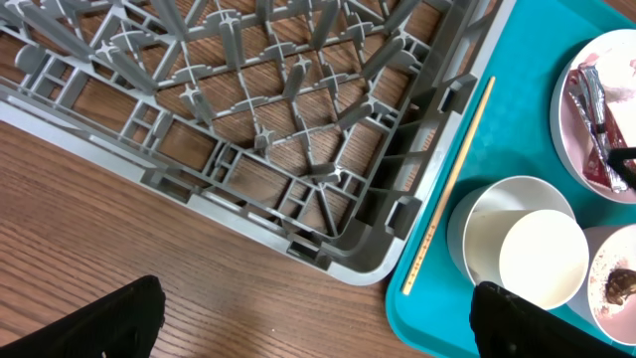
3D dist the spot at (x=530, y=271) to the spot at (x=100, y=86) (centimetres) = 37.3
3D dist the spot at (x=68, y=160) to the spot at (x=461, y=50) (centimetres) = 33.5
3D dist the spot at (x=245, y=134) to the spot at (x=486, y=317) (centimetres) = 24.4
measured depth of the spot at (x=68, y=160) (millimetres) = 267
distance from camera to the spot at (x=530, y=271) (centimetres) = 24.3
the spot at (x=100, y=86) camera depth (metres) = 0.266
